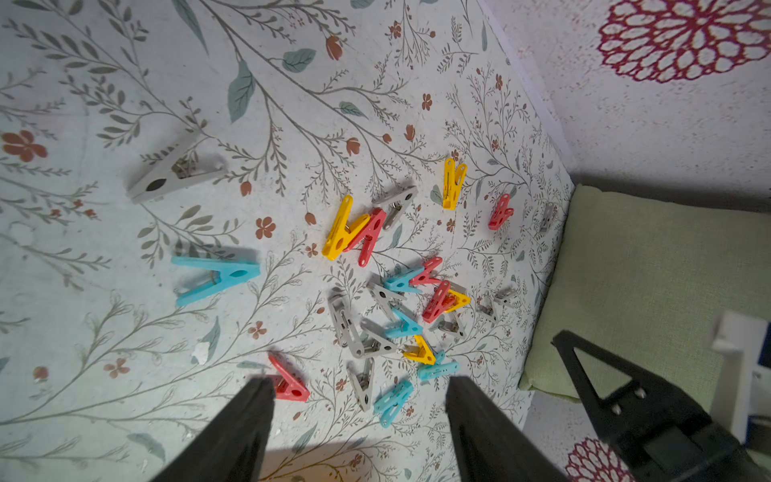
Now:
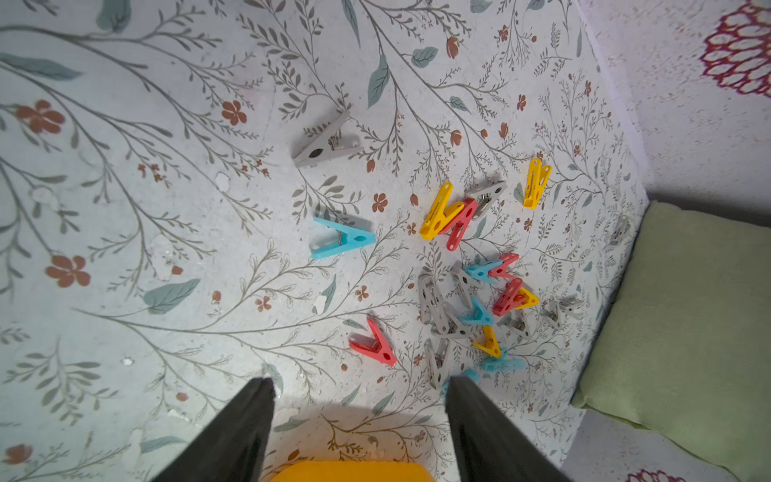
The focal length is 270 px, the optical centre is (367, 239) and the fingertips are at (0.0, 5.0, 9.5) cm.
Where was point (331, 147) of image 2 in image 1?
[179, 175]
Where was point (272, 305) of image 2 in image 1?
[131, 366]
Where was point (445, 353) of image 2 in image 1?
[372, 371]
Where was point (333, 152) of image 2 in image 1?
[184, 180]
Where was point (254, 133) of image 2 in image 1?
[63, 169]
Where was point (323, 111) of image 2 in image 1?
[166, 132]
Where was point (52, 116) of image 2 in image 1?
out of view
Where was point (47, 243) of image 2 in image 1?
out of view
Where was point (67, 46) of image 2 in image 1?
out of view
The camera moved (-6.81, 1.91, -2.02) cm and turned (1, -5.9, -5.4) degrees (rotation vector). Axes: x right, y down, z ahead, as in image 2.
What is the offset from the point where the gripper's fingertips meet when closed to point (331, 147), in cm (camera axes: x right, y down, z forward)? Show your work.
Match in image 1: (179, 175)
Lens distortion: small
Corrected for the turn = (179, 175) rotated by (-1, 5.9, 5.4) degrees = (224, 169)
Parallax in x = 224 - 331 = -107 px
Pixels from centre = 224 - 367 = -143 px
Depth = (focal length * move right - pixels from centre * move ahead) / parallax = (270 * (-6.81) - (-143) * (-2.02)) / (-107) = (-1838.7 - 288.86) / (-107) = -2127.56 / (-107) = 19.9 cm
Right of the camera ≈ -2.6 cm
Down from the camera ≈ -6.3 cm
From the fingertips = (right, down, depth) - fingertips = (-2.6, -6.3, 19.9) - (0.0, 5.0, 9.5) = (-2.6, -11.3, 10.4) cm
Is that point where the fingertips would close? no
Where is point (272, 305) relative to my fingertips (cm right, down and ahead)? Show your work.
Match in image 1: (131, 366)
Lens distortion: small
Corrected for the turn = (131, 366) rotated by (-1, 5.9, 5.4) degrees = (165, 341)
Parallax in x = 165 - 272 = -107 px
Pixels from centre = 165 - 367 = -202 px
Depth = (focal length * move right - pixels from centre * move ahead) / parallax = (270 * (-6.81) - (-202) * (-2.02)) / (-107) = (-1838.7 - 408.04) / (-107) = -2246.74 / (-107) = 21.0 cm
Right of the camera ≈ -7.3 cm
Down from the camera ≈ 4.8 cm
From the fingertips = (right, down, depth) - fingertips = (-7.3, 4.8, 21.0) - (0.0, 5.0, 9.5) = (-7.3, -0.2, 11.5) cm
Is that point where the fingertips would close? no
